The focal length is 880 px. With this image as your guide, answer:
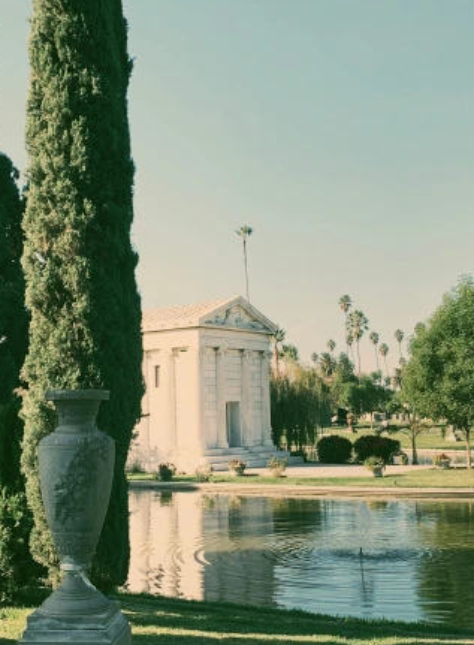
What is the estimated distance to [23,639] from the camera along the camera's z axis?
16.9 ft

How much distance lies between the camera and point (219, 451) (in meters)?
53.0

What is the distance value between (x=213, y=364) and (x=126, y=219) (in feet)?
147

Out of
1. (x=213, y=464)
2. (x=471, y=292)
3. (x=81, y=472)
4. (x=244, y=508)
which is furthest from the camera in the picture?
(x=213, y=464)

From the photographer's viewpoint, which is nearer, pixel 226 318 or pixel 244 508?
pixel 244 508

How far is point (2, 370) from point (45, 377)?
4340 millimetres

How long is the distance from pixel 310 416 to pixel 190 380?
9.59 m

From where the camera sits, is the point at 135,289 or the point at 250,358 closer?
the point at 135,289

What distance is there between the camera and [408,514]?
86.0 feet

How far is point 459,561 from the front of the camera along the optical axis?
55.5 feet

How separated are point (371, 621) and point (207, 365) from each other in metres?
44.1

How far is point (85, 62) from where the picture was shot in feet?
34.6

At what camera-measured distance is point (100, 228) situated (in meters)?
10.6

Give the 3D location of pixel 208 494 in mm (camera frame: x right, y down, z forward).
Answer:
(-1178, 7126, 36236)

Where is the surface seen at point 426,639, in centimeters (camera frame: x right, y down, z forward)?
(210, 352, 969)

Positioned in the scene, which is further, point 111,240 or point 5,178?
point 5,178

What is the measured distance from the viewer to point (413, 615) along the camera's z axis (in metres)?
12.2

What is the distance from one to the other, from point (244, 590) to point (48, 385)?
230 inches

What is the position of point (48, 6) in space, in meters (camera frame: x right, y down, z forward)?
(-2.20, -3.68, 10.47)

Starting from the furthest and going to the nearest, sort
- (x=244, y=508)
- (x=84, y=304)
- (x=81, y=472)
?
(x=244, y=508) → (x=84, y=304) → (x=81, y=472)

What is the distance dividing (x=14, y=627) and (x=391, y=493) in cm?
2457

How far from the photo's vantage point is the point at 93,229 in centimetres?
1053

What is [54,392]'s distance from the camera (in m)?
5.43
